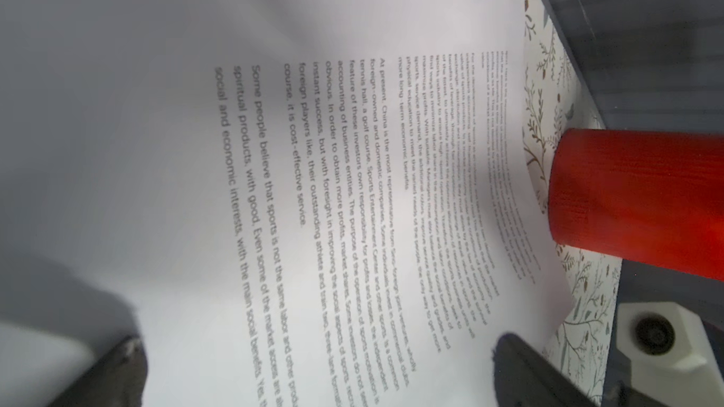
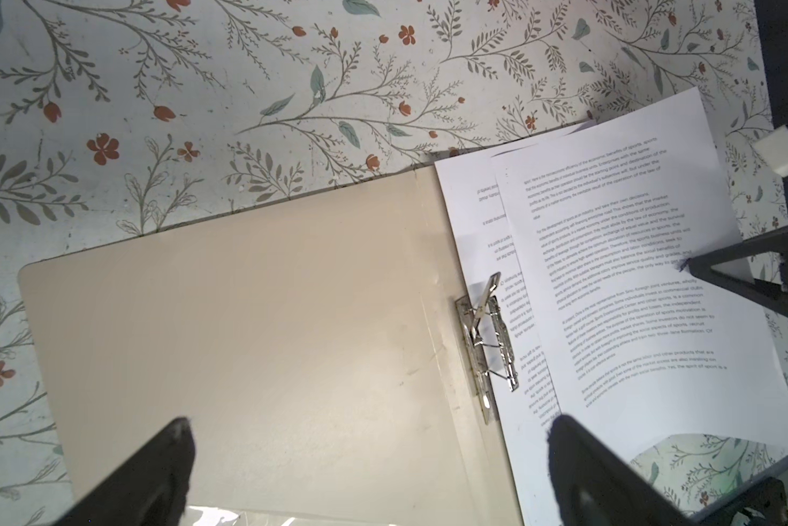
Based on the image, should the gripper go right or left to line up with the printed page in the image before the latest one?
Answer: Left
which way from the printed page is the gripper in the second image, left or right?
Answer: Left
